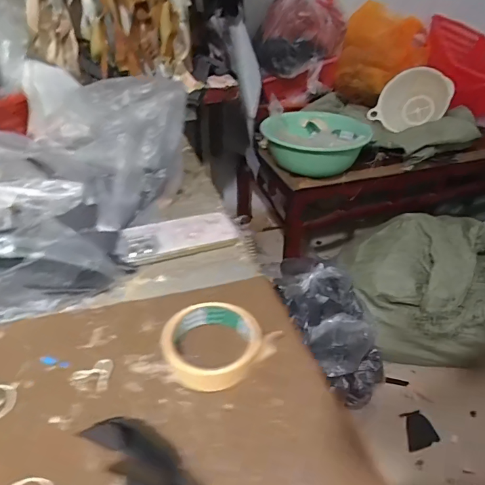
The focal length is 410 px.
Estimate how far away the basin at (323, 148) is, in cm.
124.9
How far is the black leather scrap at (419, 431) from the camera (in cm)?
110.2
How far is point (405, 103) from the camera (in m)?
1.40
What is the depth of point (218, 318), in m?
0.39
